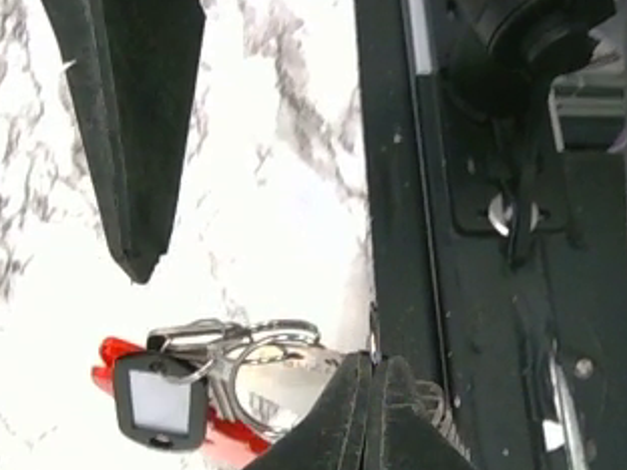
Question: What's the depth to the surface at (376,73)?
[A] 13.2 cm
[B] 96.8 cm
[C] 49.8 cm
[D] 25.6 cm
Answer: [C] 49.8 cm

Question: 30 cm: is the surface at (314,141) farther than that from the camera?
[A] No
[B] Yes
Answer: [B] Yes

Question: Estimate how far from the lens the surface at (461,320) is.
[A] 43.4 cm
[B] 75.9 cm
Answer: [A] 43.4 cm

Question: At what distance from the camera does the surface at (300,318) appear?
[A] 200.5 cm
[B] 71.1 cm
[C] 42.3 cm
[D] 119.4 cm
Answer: [C] 42.3 cm

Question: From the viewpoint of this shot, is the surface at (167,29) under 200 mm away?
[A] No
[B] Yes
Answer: [B] Yes

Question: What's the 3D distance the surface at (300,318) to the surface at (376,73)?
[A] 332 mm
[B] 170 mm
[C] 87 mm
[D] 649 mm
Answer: [B] 170 mm

